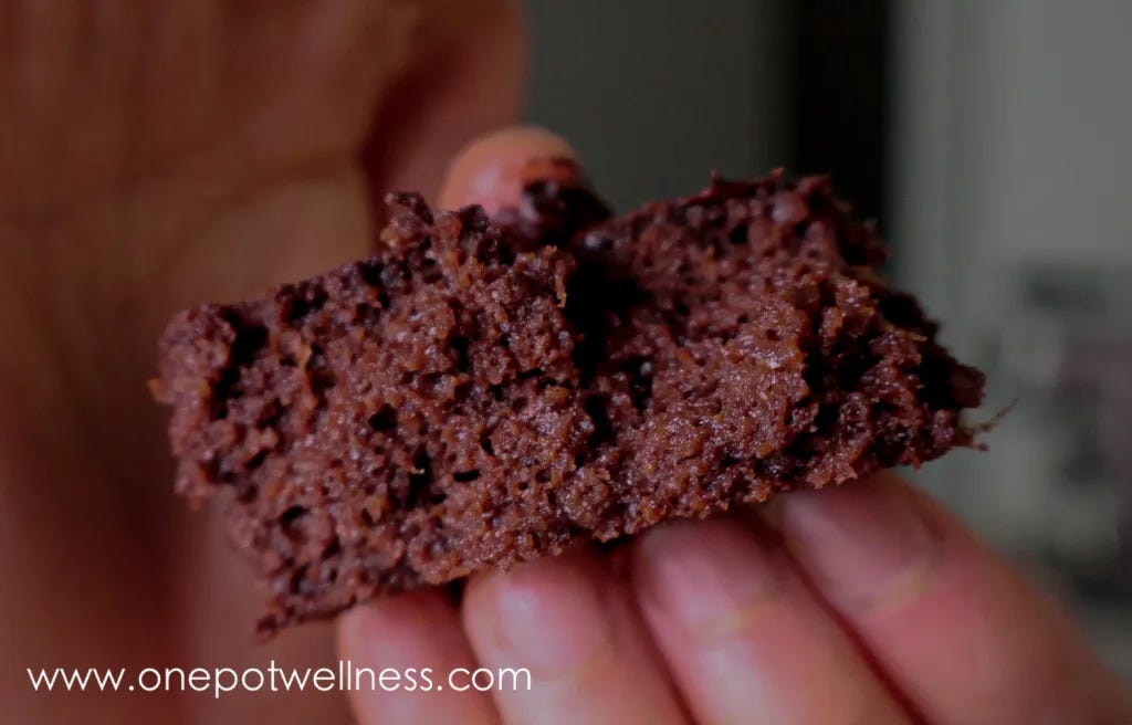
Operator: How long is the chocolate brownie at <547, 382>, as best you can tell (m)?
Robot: 0.06
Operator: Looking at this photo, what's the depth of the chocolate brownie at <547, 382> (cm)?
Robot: 11
